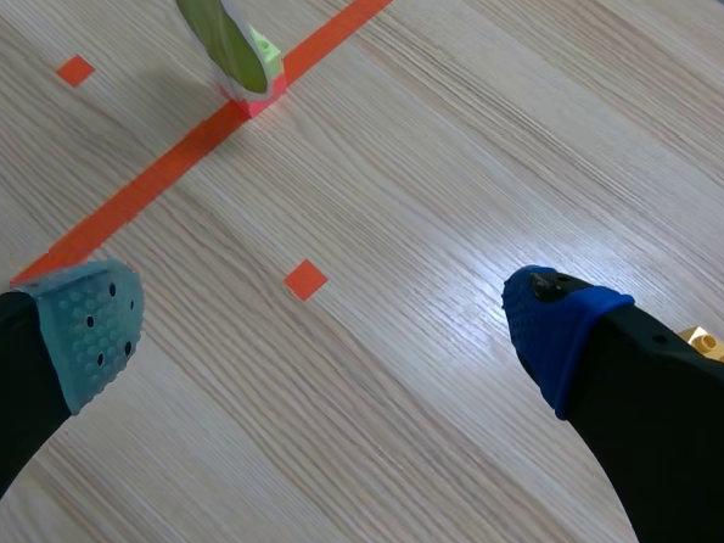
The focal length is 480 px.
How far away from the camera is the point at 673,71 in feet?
1.180

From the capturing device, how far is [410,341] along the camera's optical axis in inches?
11.31

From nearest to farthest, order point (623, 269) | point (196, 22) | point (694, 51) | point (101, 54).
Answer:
point (196, 22) < point (623, 269) < point (101, 54) < point (694, 51)

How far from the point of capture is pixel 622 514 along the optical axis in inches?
10.50

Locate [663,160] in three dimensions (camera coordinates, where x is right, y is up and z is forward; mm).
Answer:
(217, 80, 336)

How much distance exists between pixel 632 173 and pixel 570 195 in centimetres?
5.2

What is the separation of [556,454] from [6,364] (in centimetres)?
27.6

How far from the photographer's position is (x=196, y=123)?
32.0 cm

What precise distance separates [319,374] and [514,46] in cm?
28.0

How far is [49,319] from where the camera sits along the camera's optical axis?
87 millimetres

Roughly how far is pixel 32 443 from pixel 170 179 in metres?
0.246

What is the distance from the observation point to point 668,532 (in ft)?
0.235

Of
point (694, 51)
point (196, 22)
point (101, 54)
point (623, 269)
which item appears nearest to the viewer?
point (196, 22)

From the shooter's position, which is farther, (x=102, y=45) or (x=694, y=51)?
(x=694, y=51)

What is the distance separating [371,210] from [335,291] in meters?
0.059

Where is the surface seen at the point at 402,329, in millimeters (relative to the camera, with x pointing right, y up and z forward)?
(24, -35, 289)

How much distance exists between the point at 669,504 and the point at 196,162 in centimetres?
30.6

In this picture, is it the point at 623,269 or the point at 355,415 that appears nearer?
the point at 355,415

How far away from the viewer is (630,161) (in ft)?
1.095

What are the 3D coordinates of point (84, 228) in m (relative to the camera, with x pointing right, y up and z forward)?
(-0.172, 0.027, 0.294)

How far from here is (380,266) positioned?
30.0 cm

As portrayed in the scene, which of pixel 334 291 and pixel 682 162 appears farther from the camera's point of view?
pixel 682 162

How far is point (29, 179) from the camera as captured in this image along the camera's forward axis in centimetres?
30.1
